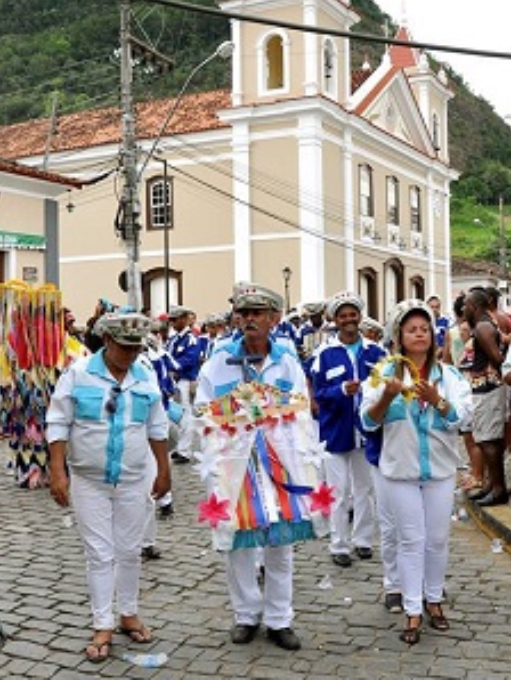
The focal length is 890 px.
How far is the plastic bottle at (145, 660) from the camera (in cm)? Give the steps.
Opposite edges: (124, 659), (168, 659)
Actual size: about 22.9 cm
Apparent size = 168 - 124 = 44 px
Distance from the camera = focal length * actual size / apparent size = 890 * 22.9 / 44 = 463.2 cm
